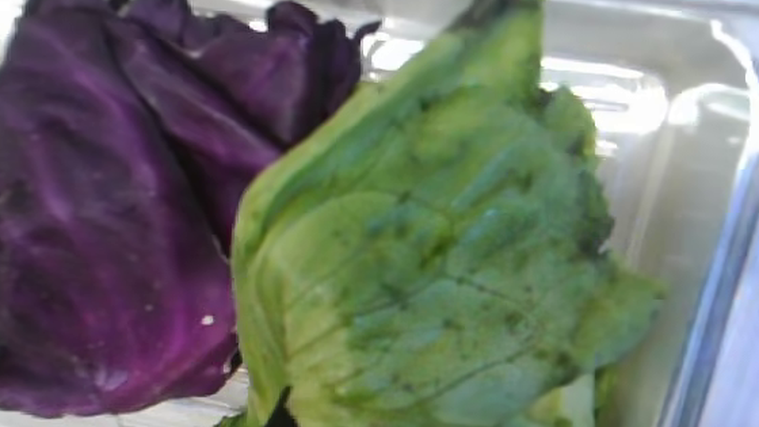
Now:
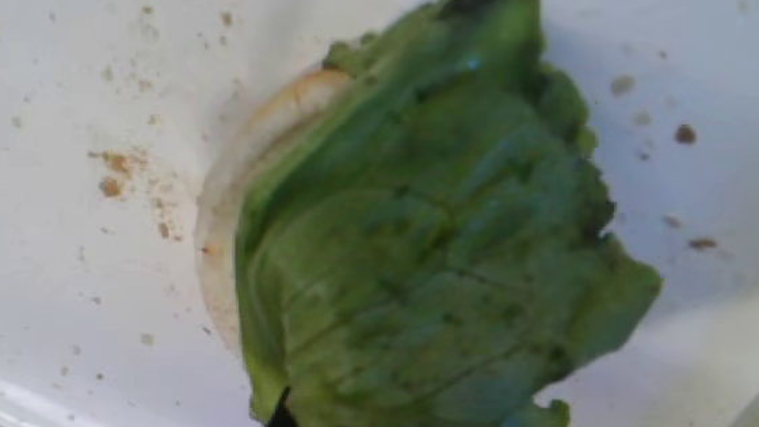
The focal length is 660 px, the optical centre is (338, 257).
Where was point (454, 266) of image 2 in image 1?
moved
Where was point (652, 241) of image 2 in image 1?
out of view
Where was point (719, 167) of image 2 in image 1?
out of view
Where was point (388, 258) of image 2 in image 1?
moved
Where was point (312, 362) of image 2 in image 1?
moved
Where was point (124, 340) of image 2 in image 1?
out of view
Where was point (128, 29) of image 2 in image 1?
out of view
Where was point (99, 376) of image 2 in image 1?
out of view
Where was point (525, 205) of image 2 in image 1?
moved
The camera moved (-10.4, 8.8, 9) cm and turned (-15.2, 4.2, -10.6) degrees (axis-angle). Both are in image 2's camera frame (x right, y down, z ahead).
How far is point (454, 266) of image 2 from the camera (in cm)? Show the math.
Same point in image 1: it moved, so can't triangulate
Estimated depth ~ 9.6 cm
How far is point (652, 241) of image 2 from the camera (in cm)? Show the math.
Same point in image 1: out of view, so can't triangulate
Estimated depth ~ 14.7 cm
